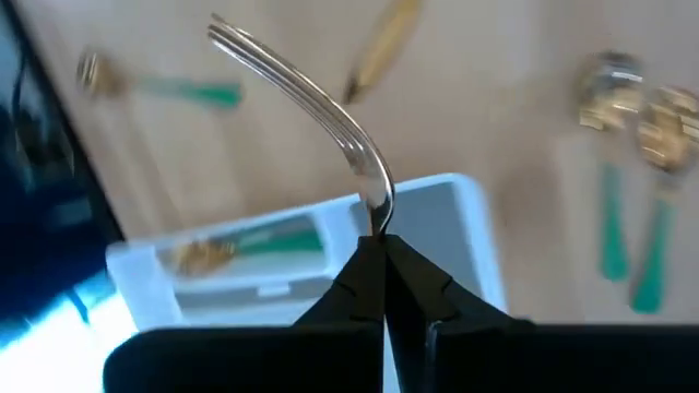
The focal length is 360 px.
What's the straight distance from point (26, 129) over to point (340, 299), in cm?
The distance is about 49.0cm.

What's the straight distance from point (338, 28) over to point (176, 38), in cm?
The distance is about 16.2cm.

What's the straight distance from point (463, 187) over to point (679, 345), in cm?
The distance is about 26.6cm.

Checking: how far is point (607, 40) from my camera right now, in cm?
The depth is 23.6cm.

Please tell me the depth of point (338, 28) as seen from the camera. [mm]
About 287mm from the camera.

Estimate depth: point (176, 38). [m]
Point (176, 38) sits about 0.334m away.

